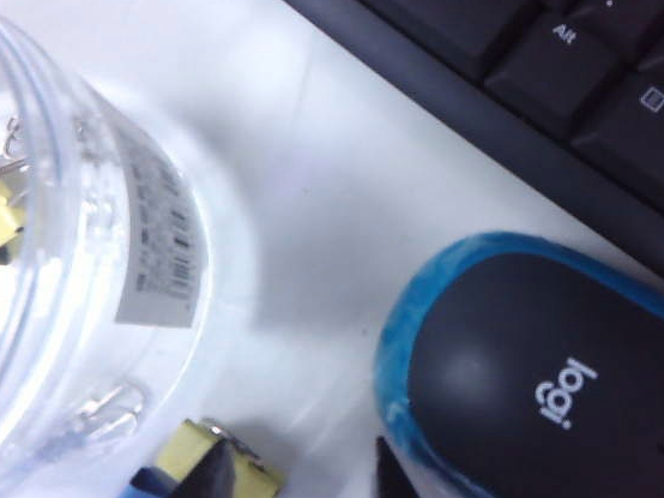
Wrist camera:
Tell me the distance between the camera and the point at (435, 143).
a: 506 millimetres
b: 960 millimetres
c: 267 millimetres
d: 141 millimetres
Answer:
d
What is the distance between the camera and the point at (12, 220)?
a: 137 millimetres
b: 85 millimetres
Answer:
a
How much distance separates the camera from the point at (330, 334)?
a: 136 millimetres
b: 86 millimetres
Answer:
a
